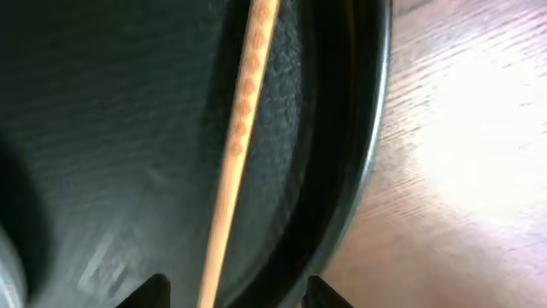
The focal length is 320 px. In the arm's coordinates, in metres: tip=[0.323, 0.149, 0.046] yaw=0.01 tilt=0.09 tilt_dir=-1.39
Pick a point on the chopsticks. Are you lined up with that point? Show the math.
Chopsticks: pixel (236, 147)
Going straight down, the gripper lands at: (233, 198)
Offset right in the picture ≈ 0.001 m
Offset up in the picture ≈ 0.024 m
Picture right, in the arm's axes = (cos(yaw), sin(yaw)) = (cos(0.01), sin(0.01)) = (1.000, 0.010)
Picture up, in the arm's axes = (-sin(yaw), cos(yaw)) = (-0.010, 1.000)
Move = offset right * picture right + offset up * picture up = 0.001 * (1.000, 0.010) + 0.024 * (-0.010, 1.000) = (0.001, 0.024) m
Target = tip + move = (0.323, 0.149) + (0.001, 0.024) = (0.324, 0.173) m
Length of the move = sqrt(0.001^2 + 0.024^2) = 0.024 m
Lined up (within 0.02 m)? 0.024 >= 0.02, so no
